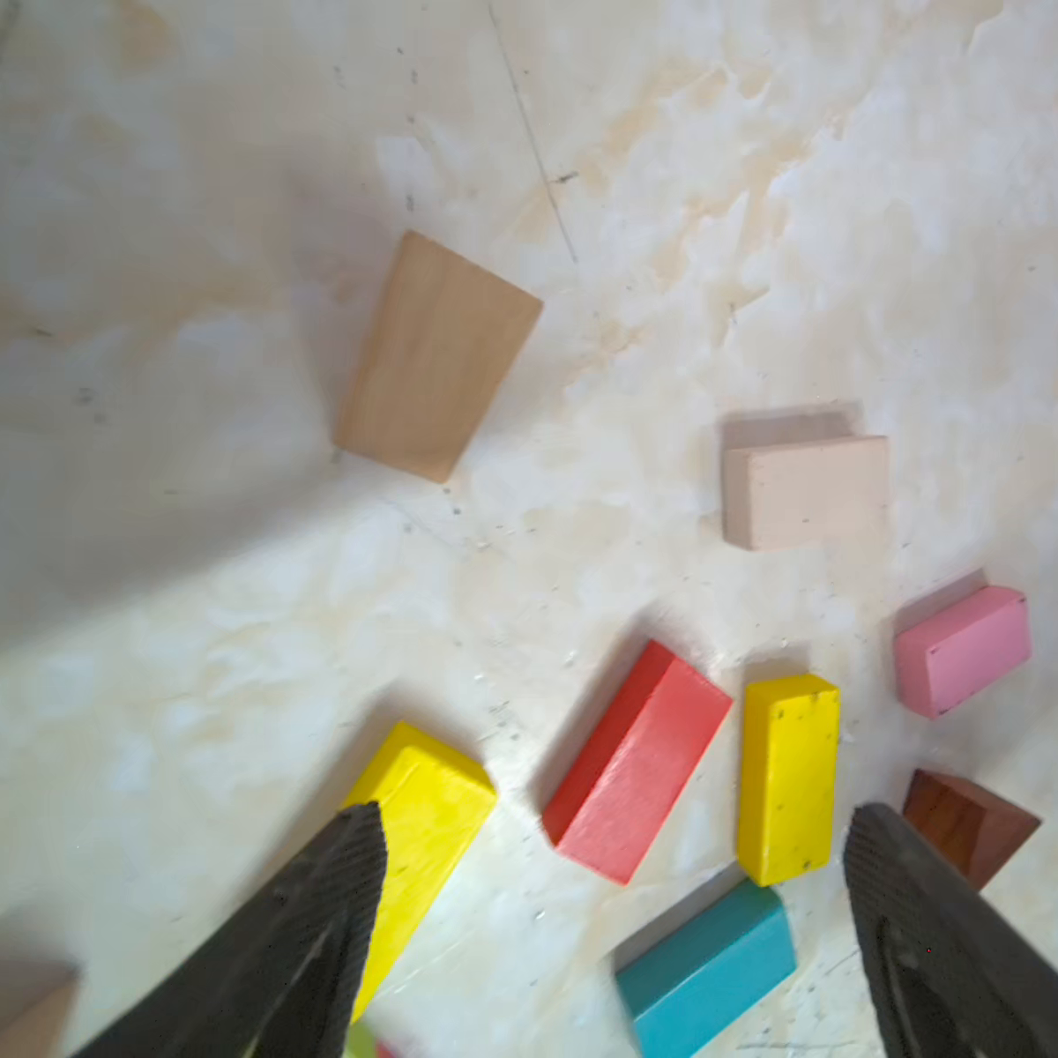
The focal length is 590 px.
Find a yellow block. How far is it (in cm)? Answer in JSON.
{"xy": [792, 711], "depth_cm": 19.3}
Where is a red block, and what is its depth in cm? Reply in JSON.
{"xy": [604, 817], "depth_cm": 16.8}
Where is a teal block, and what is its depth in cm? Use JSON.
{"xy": [710, 972], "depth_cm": 18.8}
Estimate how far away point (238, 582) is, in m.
0.14
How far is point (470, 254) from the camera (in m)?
0.15
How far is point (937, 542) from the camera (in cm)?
23.8
